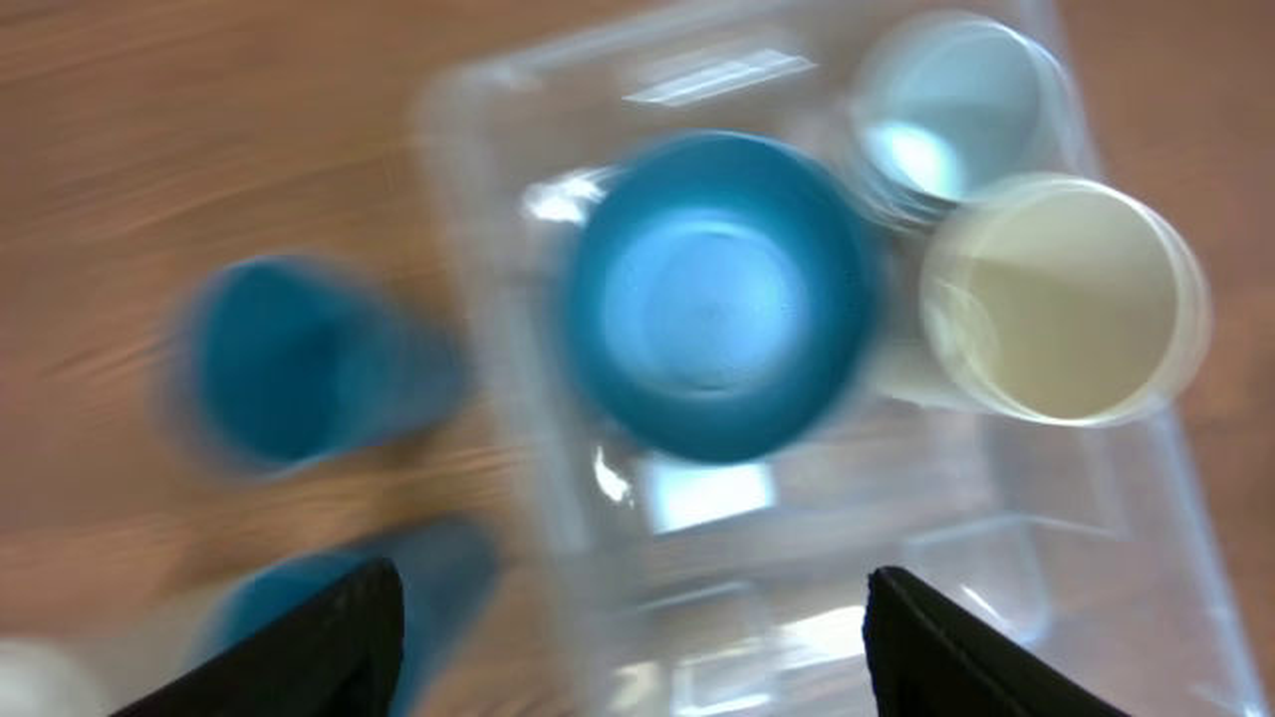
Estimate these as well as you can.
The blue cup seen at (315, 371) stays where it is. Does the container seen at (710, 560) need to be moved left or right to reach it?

left

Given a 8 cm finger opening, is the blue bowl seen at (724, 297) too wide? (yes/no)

yes

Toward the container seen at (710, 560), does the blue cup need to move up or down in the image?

down

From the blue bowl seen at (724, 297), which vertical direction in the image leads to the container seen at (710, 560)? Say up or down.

down

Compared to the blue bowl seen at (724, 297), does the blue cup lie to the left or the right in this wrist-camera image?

left

